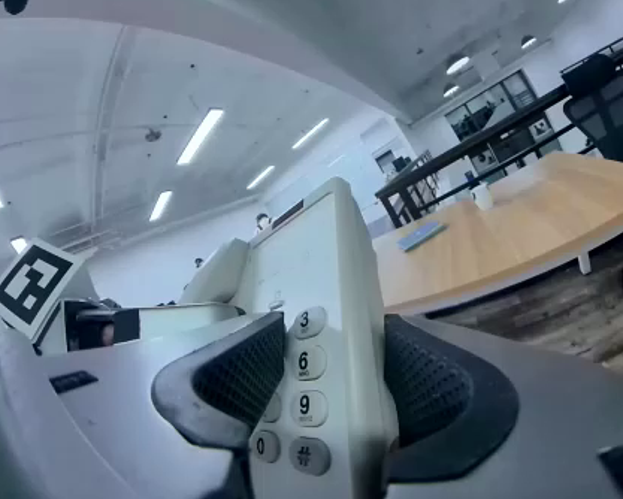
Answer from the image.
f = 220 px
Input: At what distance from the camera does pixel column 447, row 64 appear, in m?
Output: 2.82 m
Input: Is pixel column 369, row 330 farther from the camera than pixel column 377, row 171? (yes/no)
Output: no
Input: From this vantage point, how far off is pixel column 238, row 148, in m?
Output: 4.78 m
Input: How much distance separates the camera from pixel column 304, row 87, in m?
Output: 3.76 m
